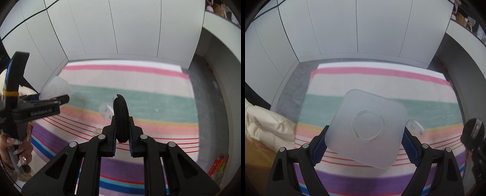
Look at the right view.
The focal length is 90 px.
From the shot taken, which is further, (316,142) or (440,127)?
(440,127)

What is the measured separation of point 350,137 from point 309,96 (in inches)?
8.80

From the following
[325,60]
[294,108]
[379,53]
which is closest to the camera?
[294,108]

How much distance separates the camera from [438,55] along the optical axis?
1193mm

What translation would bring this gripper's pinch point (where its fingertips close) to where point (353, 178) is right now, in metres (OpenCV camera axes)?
(-0.025, 0.136, 0.025)

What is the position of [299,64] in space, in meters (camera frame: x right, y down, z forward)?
(-0.958, -0.554, 1.021)

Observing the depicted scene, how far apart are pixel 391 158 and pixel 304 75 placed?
118.7cm

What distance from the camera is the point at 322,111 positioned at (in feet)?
0.744

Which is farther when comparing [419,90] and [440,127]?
[419,90]

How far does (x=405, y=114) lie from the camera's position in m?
0.103

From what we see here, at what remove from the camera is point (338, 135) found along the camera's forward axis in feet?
0.308

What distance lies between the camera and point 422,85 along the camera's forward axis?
277 millimetres

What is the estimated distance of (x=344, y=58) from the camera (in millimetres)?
1024

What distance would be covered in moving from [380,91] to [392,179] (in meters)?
0.237

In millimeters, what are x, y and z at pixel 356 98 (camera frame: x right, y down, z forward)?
(-10, -4, 112)

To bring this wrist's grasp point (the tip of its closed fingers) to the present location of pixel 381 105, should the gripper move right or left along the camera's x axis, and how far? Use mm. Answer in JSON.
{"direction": "right", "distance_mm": 20}

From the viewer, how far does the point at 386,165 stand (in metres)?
0.080

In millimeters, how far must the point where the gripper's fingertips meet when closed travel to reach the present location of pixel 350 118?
37

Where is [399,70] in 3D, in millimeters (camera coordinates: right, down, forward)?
(126, -115, 304)

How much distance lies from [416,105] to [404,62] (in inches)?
36.40

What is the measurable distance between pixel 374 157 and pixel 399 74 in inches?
11.02

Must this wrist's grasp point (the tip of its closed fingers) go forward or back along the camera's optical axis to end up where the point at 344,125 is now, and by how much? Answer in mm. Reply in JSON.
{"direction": "back", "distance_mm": 32}

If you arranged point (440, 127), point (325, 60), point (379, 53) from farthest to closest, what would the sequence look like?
point (325, 60) > point (379, 53) > point (440, 127)

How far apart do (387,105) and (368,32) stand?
2.935ft

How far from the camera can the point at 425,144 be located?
0.070 meters

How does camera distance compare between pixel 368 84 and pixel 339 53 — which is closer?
pixel 368 84

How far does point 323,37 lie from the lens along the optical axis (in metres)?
0.756
